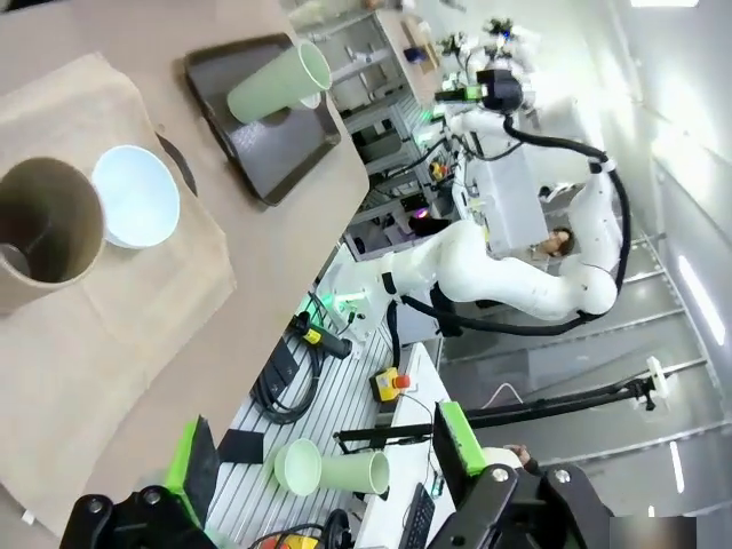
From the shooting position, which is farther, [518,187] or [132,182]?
[518,187]

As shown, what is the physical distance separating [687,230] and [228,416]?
3.544 meters

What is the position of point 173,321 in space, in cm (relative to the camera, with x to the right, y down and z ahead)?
(-20.8, 4.3, 43.9)

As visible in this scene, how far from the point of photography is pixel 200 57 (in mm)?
564

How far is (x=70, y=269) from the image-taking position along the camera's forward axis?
251 mm

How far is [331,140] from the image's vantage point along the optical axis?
0.904 metres

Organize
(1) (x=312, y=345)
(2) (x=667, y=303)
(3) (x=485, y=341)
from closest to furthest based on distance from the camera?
(1) (x=312, y=345), (2) (x=667, y=303), (3) (x=485, y=341)

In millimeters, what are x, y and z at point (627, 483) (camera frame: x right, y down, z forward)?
(1695, 1246, 1997)

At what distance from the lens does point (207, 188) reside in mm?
559

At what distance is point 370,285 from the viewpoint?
1014mm

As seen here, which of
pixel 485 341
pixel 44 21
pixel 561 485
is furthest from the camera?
pixel 485 341

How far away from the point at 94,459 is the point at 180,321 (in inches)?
7.33

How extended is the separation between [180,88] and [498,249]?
2288mm

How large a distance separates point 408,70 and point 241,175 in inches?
67.37

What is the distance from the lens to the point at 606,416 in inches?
95.45

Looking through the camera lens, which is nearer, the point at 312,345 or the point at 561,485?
the point at 561,485

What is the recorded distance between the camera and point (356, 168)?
1.019 meters

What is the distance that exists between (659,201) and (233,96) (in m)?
3.836

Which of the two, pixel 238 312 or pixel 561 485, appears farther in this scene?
pixel 238 312

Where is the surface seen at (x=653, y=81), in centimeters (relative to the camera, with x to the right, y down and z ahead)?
(229.9, -156.8, 234.7)

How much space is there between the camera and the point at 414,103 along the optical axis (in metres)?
2.397

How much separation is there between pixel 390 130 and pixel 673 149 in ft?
7.266

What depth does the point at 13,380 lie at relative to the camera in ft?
0.895
